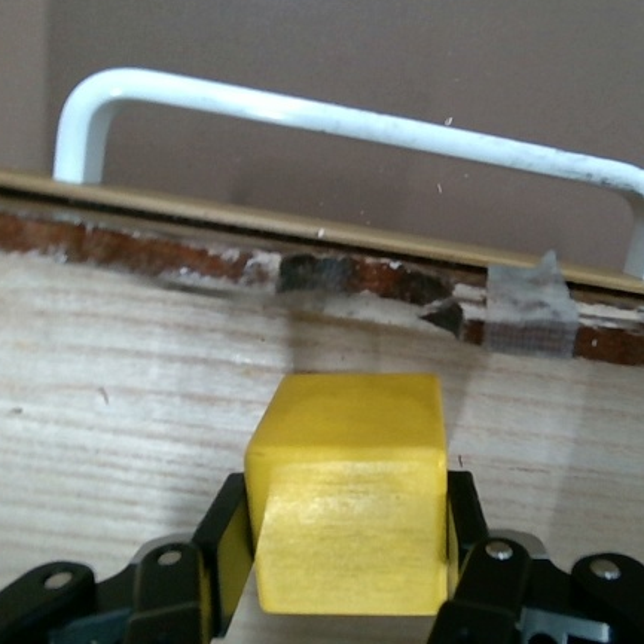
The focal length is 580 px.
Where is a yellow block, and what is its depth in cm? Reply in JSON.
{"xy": [347, 490], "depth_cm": 14.2}
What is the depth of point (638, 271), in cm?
16.5
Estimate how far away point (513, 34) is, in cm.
27.5
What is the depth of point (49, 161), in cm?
27.7
